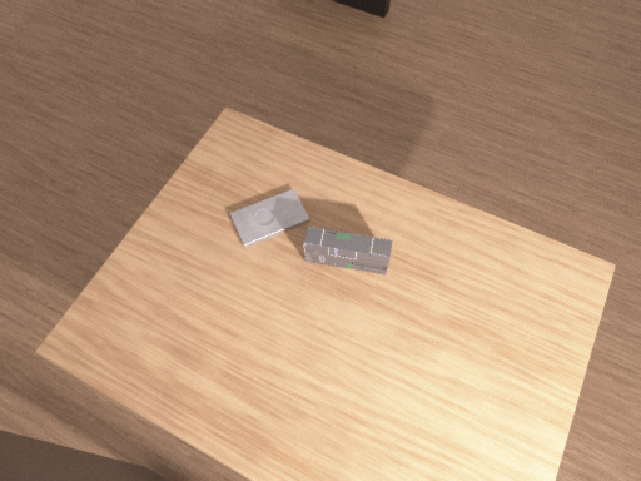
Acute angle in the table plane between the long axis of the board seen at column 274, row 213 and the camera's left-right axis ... 24°
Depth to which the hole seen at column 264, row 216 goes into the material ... 0.4 cm
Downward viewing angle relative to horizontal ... 62°
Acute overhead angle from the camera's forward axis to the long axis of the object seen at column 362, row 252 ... 78°
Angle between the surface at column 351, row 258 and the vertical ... 0°
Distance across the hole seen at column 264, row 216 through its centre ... 3.6 cm
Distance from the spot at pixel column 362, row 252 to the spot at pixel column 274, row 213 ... 19.2 cm
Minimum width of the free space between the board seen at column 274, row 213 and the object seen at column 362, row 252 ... 4.1 cm
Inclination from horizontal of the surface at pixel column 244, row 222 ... 0°
